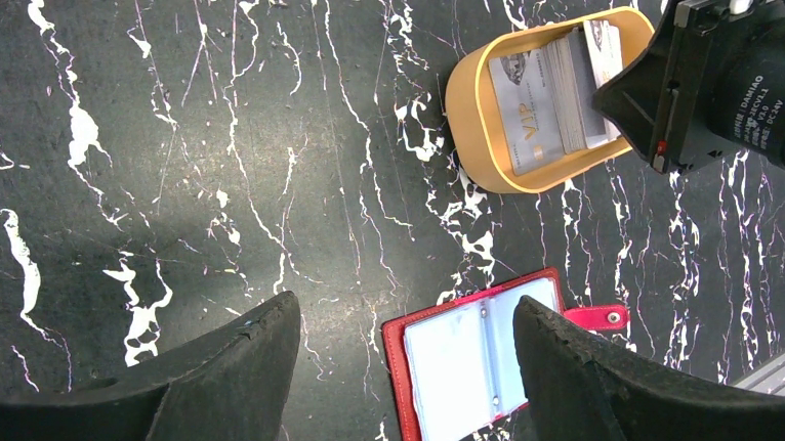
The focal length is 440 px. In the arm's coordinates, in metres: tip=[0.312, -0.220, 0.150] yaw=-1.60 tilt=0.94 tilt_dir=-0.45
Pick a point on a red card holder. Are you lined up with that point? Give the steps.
Red card holder: pixel (606, 317)
Going straight down, the gripper lands at: (299, 269)
Gap right in the image ≈ 0.250 m
Gap up in the image ≈ -0.048 m
Image right, in the arm's axes = (cos(yaw), sin(yaw)) = (cos(-1.60), sin(-1.60)) = (-0.029, -1.000)
Image up, in the arm's axes = (-sin(yaw), cos(yaw)) = (1.000, -0.029)
Move = gap right × image right + gap up × image up = 0.250 × (-0.029, -1.000) + (-0.048) × (1.000, -0.029) = (-0.055, -0.249) m
Goal = tip + move = (0.312, -0.220) + (-0.055, -0.249) = (0.257, -0.469) m
Length of the move = √((-0.055)² + (-0.249)²) = 0.255 m
Lined up (within 0.02 m)? 0.255 ≥ 0.02, so no
